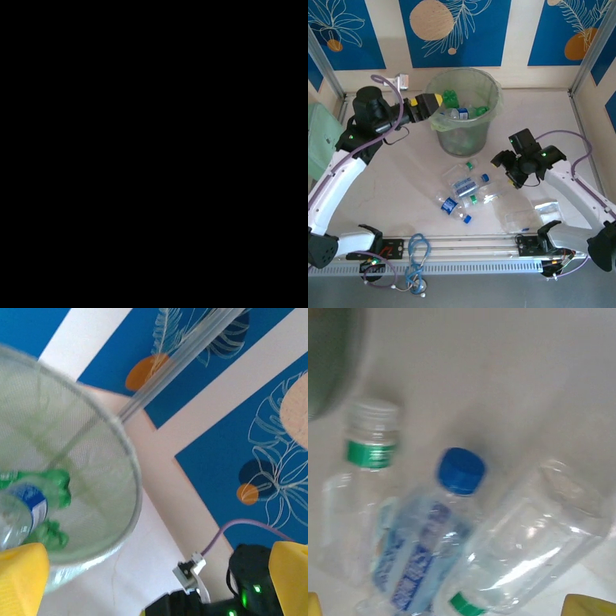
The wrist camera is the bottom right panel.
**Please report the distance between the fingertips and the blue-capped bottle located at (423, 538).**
128 mm.

